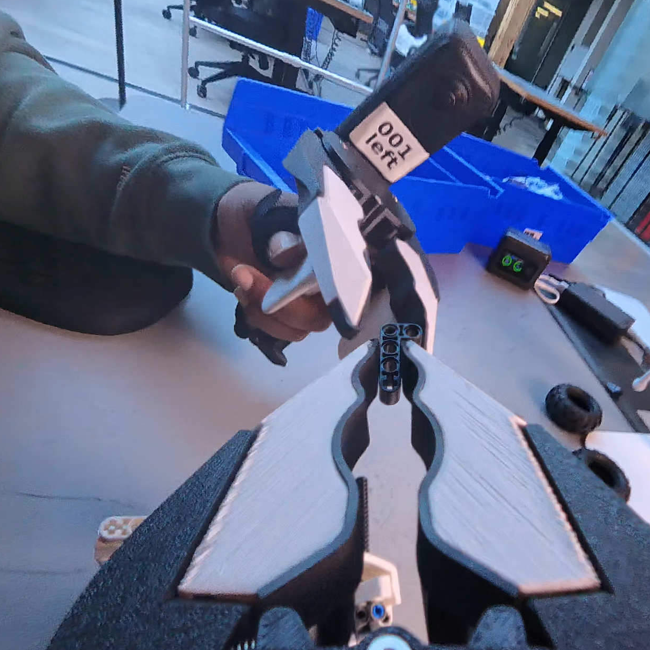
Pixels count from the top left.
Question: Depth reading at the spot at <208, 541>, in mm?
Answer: About 70 mm.

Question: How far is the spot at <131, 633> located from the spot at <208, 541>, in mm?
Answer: 16 mm or so.

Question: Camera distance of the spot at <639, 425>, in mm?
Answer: 412 mm from the camera.

